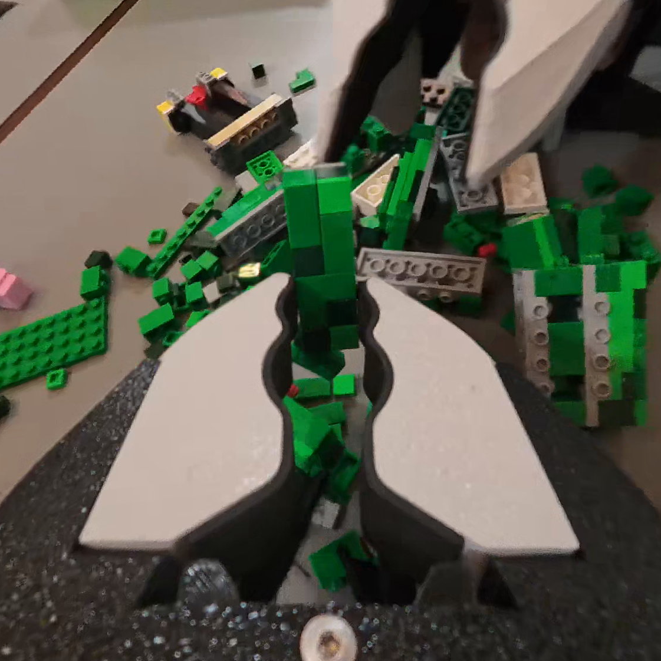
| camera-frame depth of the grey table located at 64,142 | 32.1 centimetres |
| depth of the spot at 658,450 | 14.8 centimetres |
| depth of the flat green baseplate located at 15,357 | 21.9 centimetres |
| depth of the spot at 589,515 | 6.8 centimetres |
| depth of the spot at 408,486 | 7.1 centimetres |
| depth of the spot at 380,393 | 9.7 centimetres |
